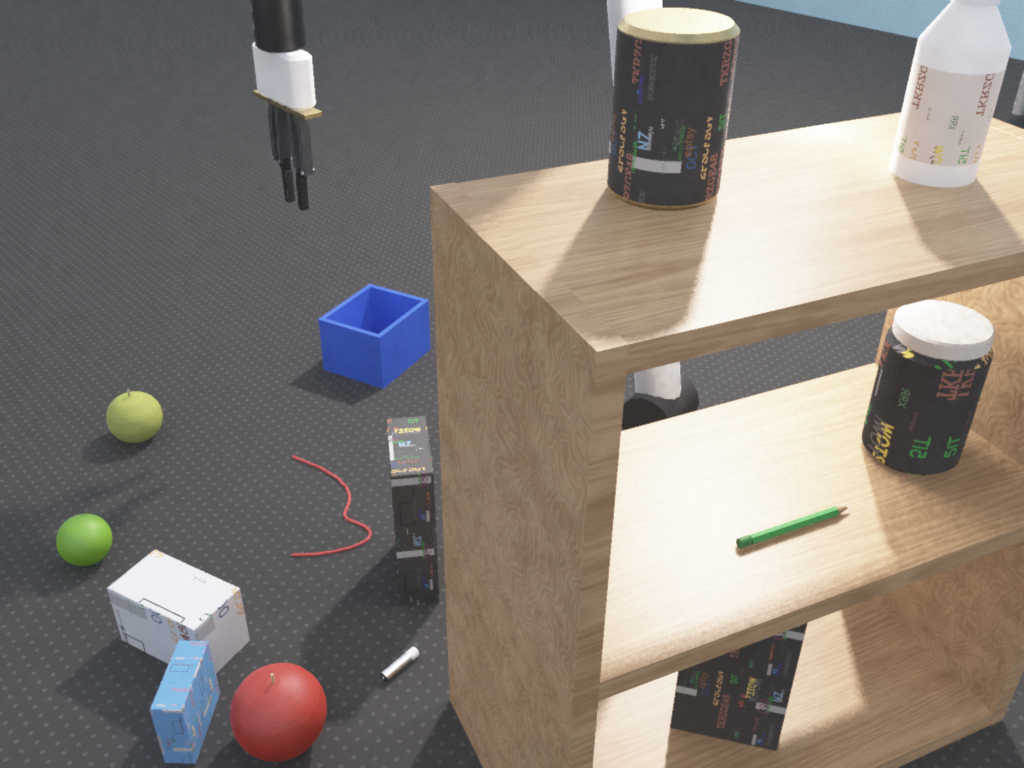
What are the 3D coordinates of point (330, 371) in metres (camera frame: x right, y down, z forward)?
(-0.263, -0.018, 1.433)

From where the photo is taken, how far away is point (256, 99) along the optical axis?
2.512 m

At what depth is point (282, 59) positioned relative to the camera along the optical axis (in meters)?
1.086

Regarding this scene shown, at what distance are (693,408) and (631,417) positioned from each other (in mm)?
69

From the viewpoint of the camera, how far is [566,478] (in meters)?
0.556

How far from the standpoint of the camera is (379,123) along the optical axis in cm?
236.3

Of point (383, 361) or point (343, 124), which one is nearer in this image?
point (383, 361)

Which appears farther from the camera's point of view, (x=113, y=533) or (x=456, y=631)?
(x=113, y=533)

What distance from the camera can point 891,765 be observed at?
0.879 meters

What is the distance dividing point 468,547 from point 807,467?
0.288 m

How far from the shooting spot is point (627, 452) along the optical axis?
832 millimetres

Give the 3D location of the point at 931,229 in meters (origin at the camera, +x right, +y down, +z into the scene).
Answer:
(0.260, -0.096, 0.612)

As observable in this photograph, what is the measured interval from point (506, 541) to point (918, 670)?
0.513 m

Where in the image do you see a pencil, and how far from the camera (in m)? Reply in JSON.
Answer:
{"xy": [789, 526], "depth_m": 0.744}

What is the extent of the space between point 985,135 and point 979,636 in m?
0.483

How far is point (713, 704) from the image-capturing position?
86.7 cm

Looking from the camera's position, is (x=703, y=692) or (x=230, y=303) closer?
(x=703, y=692)

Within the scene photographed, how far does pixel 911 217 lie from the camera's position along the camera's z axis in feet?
2.057
